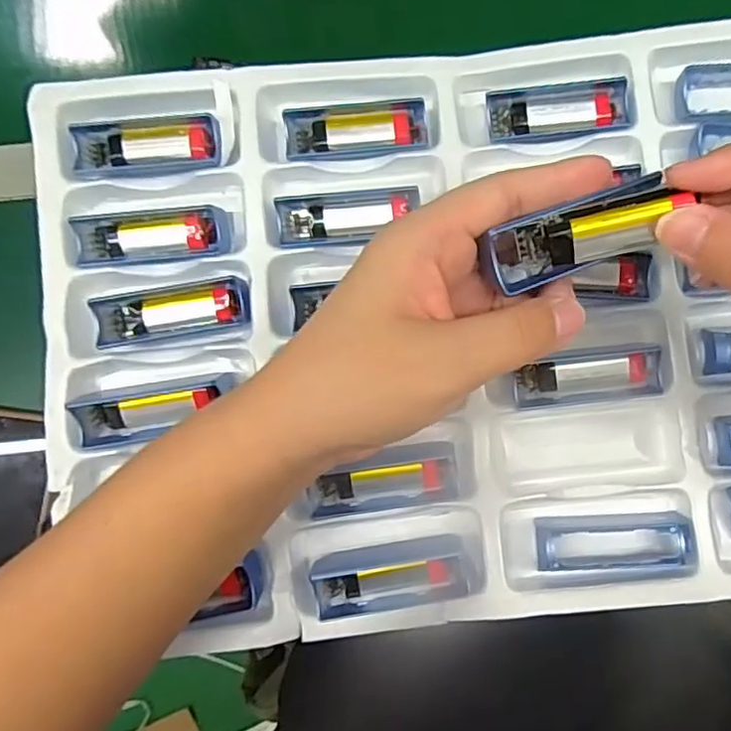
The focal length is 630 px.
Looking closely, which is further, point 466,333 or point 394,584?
point 394,584

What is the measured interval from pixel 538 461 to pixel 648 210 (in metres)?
0.169

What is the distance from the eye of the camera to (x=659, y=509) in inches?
12.84

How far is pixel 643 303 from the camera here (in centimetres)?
31.8

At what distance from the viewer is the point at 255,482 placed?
23.4 cm

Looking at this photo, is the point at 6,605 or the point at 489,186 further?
the point at 6,605

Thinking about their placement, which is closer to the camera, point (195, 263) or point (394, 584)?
point (394, 584)

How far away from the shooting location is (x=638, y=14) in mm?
569

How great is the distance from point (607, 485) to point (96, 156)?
34.0 cm

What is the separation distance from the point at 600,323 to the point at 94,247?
11.19 inches

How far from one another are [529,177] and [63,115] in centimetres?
28.0

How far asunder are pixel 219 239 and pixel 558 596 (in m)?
0.263

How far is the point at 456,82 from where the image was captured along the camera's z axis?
1.152ft

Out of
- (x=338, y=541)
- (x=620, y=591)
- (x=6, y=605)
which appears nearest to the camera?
(x=6, y=605)

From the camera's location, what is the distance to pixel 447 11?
60.5cm

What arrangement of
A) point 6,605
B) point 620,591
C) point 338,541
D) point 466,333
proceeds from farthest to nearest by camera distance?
1. point 338,541
2. point 620,591
3. point 6,605
4. point 466,333

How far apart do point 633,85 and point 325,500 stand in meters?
0.284

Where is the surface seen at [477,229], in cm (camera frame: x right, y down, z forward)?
(4.2, -5.0, 22.6)

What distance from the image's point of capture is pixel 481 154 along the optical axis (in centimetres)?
34.6

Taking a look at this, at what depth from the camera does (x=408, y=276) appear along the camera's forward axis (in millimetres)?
221

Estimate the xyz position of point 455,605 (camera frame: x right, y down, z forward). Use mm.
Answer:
(48, 122, 323)

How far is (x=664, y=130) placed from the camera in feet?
1.047

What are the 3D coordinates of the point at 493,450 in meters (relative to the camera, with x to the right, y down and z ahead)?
(0.071, 0.045, 0.333)
